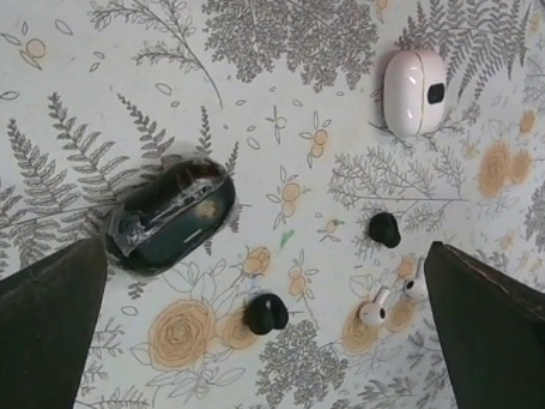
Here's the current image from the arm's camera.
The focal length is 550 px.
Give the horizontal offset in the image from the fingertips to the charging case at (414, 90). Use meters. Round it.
right: 0.09 m
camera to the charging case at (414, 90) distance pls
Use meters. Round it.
0.33 m
